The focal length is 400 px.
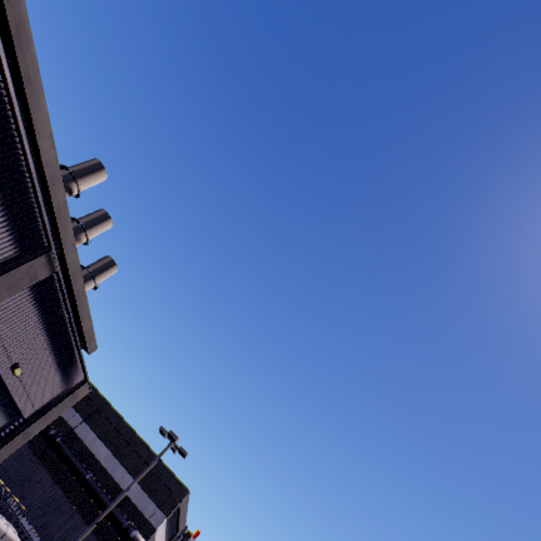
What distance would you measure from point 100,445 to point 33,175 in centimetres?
3317

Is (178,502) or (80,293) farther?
(178,502)

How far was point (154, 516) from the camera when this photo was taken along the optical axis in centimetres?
3380

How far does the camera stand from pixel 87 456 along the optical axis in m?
35.7

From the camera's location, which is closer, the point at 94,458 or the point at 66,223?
the point at 66,223

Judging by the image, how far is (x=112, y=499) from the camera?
34.1 meters

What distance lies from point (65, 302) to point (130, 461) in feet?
90.9

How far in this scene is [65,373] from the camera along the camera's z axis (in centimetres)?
1618

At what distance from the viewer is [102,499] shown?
32689 millimetres

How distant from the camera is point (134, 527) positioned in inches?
1263

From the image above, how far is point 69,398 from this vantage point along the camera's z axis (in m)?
17.1

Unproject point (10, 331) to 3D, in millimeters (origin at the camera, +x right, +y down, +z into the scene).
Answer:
(-8114, 1778, 12460)

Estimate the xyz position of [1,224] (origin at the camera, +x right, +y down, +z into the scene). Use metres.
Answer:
(-6.94, -1.23, 9.99)

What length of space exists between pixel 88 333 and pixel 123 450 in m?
13.7

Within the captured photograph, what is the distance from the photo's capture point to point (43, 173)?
18292 mm

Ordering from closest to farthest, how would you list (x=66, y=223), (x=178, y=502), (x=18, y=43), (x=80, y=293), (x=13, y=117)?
(x=13, y=117), (x=18, y=43), (x=66, y=223), (x=80, y=293), (x=178, y=502)

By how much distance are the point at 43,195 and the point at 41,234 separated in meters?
10.2

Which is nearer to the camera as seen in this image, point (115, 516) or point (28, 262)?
point (28, 262)

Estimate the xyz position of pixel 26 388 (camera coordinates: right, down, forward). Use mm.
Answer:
(-8876, 4134, 14785)

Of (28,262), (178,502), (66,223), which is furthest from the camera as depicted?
(178,502)

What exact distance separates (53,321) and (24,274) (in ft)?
9.70

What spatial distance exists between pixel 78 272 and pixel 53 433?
1848 centimetres

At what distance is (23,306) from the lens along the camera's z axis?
1225cm
